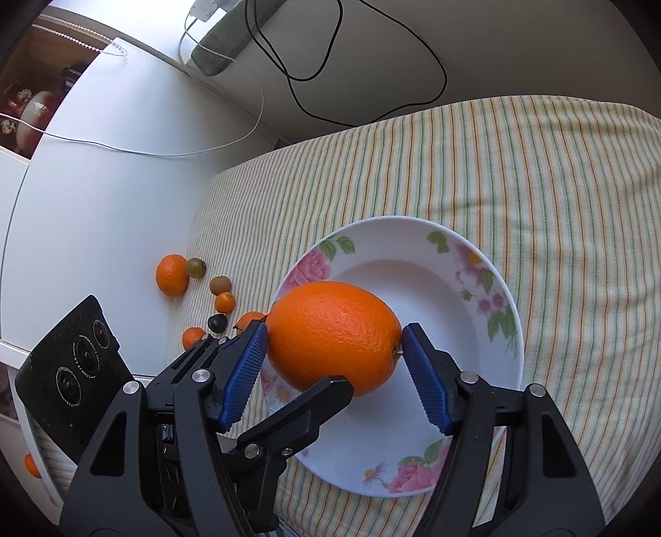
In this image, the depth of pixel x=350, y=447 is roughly 5.2 in.
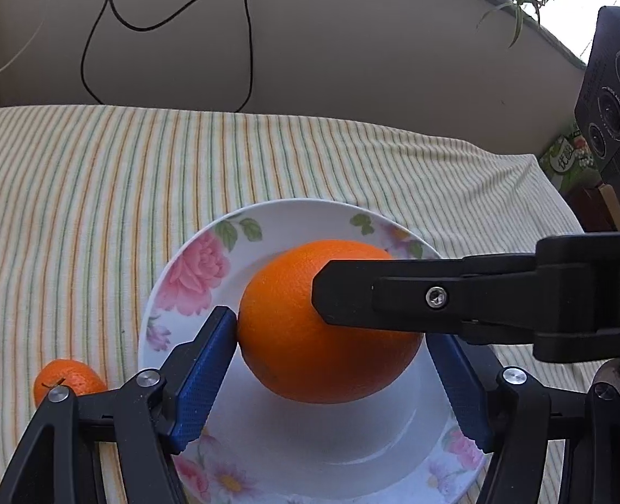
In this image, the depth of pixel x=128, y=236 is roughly 6.8 in.
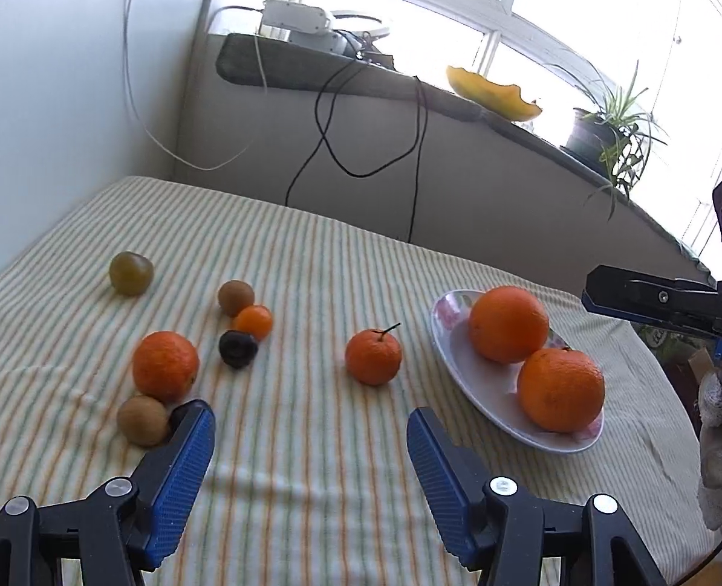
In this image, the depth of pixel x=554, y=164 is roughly 22.7 in.
